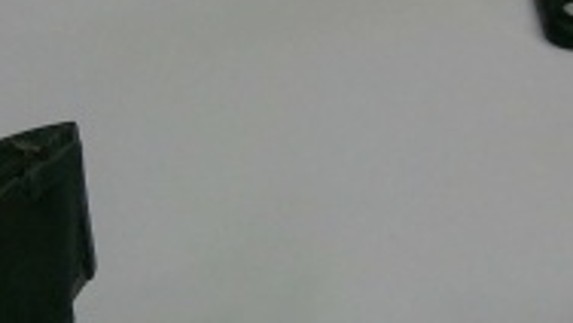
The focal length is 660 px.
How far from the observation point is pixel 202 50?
30.1cm

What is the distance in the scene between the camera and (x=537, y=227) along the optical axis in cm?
21.6

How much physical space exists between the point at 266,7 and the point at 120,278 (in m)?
0.170

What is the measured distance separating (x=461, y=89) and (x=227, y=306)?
0.139 metres

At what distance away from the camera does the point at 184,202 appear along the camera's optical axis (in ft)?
0.755

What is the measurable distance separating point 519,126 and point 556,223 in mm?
52

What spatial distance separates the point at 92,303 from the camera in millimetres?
200

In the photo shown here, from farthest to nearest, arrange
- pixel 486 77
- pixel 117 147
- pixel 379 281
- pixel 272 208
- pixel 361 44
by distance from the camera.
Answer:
1. pixel 361 44
2. pixel 486 77
3. pixel 117 147
4. pixel 272 208
5. pixel 379 281

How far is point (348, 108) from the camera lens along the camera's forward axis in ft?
0.876

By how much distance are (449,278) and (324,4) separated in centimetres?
17.5

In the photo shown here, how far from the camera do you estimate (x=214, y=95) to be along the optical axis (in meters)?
0.275

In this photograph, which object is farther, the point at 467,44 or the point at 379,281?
the point at 467,44

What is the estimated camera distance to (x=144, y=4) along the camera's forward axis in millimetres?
332

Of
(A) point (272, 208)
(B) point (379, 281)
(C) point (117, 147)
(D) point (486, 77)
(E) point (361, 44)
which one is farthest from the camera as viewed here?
(E) point (361, 44)

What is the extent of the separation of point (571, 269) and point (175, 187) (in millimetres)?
134

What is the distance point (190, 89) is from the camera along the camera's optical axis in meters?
0.279

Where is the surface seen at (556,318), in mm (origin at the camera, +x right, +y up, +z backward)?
(80, -46, -190)

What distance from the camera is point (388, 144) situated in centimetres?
24.9

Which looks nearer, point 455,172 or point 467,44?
point 455,172

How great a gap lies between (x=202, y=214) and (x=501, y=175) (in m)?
0.107

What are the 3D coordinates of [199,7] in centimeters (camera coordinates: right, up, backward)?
(-4.2, 7.6, -32.9)

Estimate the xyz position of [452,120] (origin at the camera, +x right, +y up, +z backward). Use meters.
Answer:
(0.067, 0.016, -0.259)

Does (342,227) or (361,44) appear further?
(361,44)
